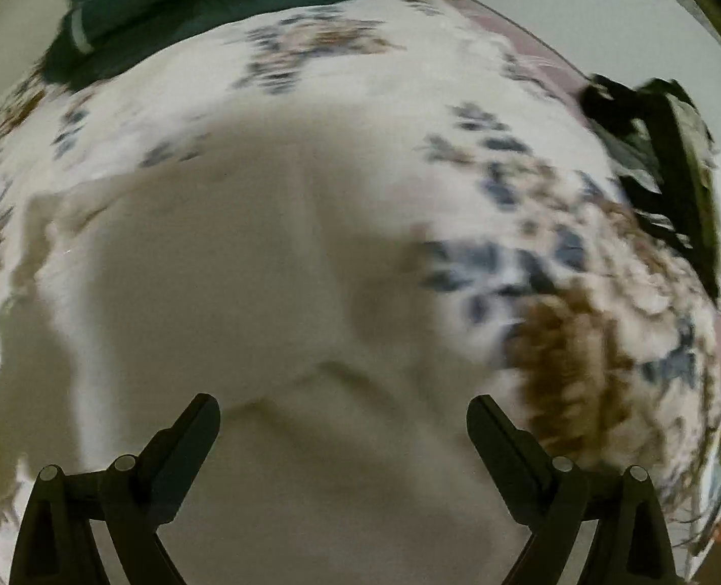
the spot at pixel column 280, row 390 depth (from camera) ... 5.0 in
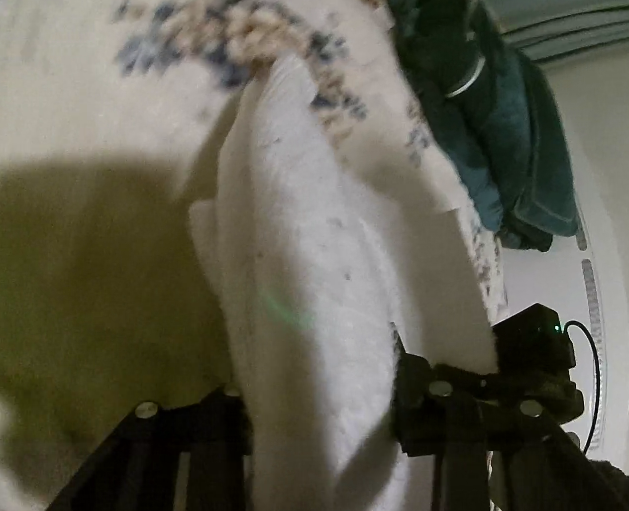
the spot at pixel column 121, row 143 depth (from camera) ... 4.1 in
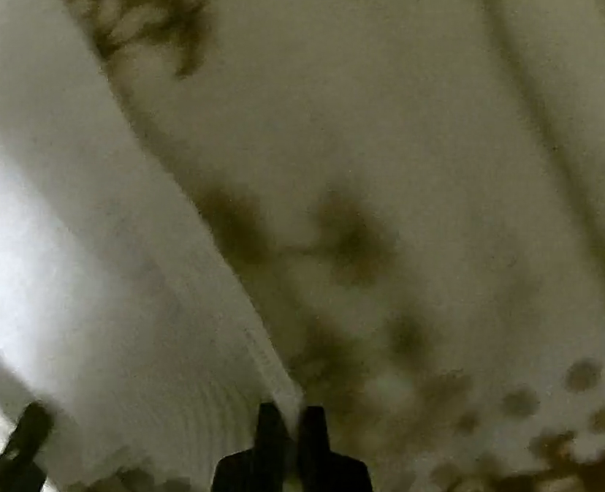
the spot at pixel column 29, row 150 depth (from camera) ... 4.6 in
